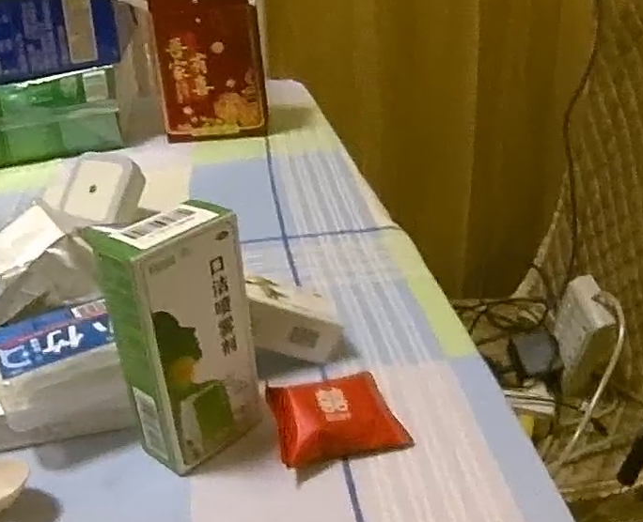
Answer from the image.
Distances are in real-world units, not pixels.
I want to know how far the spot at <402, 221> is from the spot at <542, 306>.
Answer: 25.2 centimeters
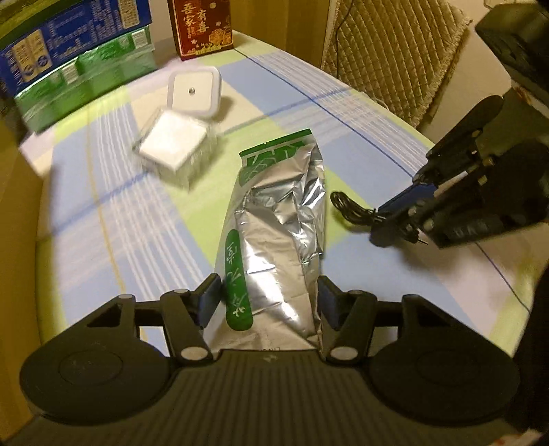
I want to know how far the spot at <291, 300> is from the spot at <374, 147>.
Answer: 23.0 centimeters
